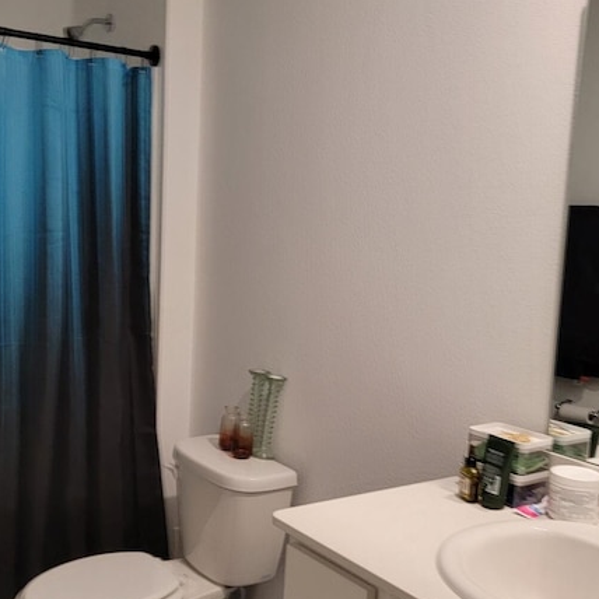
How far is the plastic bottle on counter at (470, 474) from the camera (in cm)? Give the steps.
Endpoints: (473, 445), (466, 502)
Real size ≈ 11.2 cm
Size in the image = √((473 − 466)² + (502 − 445)²) = 57 px
Focal length ≈ 810 px
Distance from the camera = focal length × real size / size in the image = 810 × 11.2 / 57 = 159.2 cm
